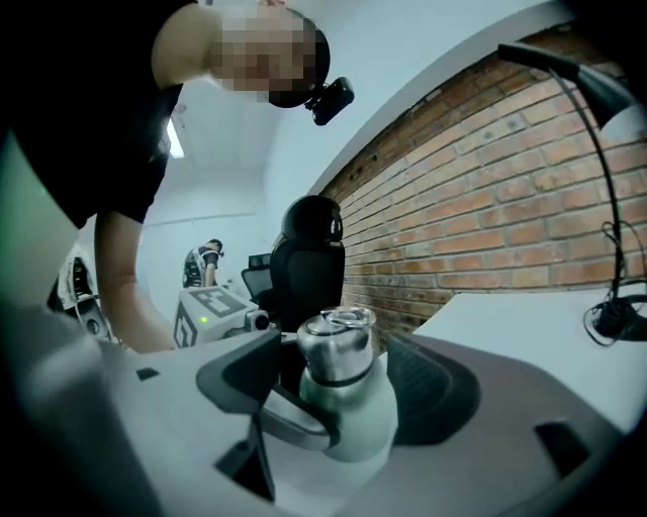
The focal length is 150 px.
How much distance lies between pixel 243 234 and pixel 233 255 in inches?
17.85

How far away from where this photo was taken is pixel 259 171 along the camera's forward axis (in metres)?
2.994

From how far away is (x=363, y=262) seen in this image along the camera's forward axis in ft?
2.703

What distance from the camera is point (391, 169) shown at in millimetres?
567

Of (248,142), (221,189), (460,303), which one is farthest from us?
(221,189)

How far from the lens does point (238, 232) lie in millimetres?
2700

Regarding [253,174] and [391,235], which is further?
[253,174]

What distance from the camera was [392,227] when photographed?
62.3 centimetres

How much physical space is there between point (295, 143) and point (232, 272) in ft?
7.920

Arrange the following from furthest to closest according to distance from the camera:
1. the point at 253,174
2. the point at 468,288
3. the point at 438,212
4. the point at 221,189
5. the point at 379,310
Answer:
the point at 253,174, the point at 221,189, the point at 379,310, the point at 438,212, the point at 468,288

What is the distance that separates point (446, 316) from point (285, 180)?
167.7 cm

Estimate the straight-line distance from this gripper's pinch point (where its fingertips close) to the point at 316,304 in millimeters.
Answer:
451

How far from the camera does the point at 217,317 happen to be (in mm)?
127

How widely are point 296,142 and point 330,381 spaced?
1.471 meters

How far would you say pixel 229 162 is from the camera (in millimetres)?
2552

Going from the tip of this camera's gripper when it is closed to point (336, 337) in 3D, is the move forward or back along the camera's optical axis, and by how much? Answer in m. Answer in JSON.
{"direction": "back", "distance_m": 0.017}

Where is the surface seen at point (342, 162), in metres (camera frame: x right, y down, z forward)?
(0.076, -0.506, 0.719)

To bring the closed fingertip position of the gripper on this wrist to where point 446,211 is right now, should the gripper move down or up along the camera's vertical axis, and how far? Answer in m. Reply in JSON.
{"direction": "up", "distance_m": 0.209}

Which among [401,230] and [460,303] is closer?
[460,303]

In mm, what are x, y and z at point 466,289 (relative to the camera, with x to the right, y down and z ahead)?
(444, 97, 386)

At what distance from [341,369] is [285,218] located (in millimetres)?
463

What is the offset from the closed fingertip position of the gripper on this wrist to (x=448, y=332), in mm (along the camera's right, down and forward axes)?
(256, 99, 143)

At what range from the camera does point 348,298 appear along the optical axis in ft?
3.280

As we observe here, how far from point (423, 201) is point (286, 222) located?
485mm

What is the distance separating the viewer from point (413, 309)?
1.882ft

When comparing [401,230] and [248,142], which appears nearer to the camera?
[401,230]

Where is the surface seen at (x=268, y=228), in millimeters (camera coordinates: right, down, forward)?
(-1171, -602, 2892)
